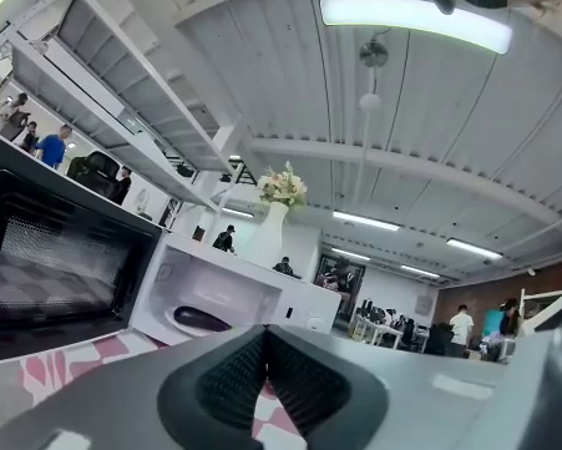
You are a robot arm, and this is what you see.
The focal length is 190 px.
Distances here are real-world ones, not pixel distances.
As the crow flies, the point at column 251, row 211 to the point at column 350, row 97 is 3.53 m.
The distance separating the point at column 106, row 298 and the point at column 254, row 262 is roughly 0.36 m.
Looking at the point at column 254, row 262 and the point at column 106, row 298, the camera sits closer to the point at column 106, row 298.
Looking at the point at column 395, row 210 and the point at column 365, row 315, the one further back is the point at column 365, row 315.
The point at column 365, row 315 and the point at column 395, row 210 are 2.94 m apart.
